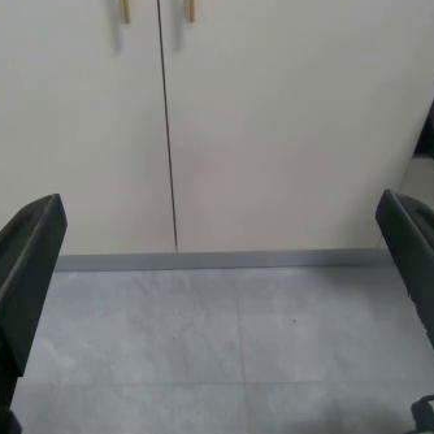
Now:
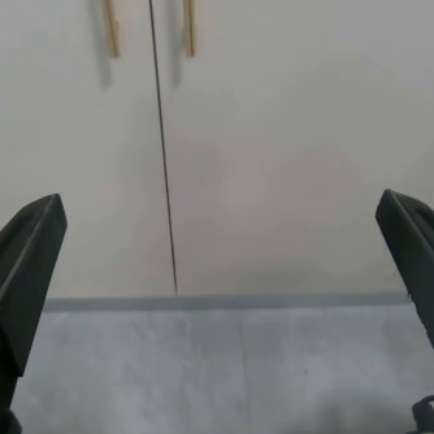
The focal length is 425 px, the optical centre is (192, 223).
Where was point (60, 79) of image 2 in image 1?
[78, 44]
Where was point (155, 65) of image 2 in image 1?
[159, 32]
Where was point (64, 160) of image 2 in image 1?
[79, 119]
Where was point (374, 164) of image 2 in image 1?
[351, 123]
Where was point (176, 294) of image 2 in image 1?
[176, 250]
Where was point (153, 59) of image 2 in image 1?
[158, 26]
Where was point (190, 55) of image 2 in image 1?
[190, 21]
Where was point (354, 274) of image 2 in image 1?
[336, 231]
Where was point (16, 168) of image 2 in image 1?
[36, 126]
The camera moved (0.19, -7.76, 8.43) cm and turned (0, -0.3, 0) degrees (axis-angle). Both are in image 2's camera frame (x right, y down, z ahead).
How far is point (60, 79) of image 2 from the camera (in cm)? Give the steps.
Same point in image 1: (78, 44)
Lens distortion: small
Corrected for the turn = (78, 44) rotated by (0, 0.3, 0) degrees = (80, 44)
Parallax in y = 44 - 79 = -35 px
Pixels from centre = 44 - 223 = -179 px
Depth = (focal length * move down - pixels from centre * move ahead) / parallax = (425 * (-7.76) - (-179) * 8.43) / (-35) = (-3298 - (-1508.97)) / (-35) = -1789.03 / (-35) = 51.1 cm
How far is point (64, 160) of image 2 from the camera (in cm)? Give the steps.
Same point in image 1: (79, 119)
Lens distortion: small
Corrected for the turn = (79, 119) rotated by (0, 0.3, 0) degrees = (81, 119)
Parallax in y = 119 - 160 = -41 px
Pixels from centre = 119 - 223 = -104 px
Depth = (focal length * move down - pixels from centre * move ahead) / parallax = (425 * (-7.76) - (-104) * 8.43) / (-41) = (-3298 - (-876.72)) / (-41) = -2421.28 / (-41) = 59.1 cm
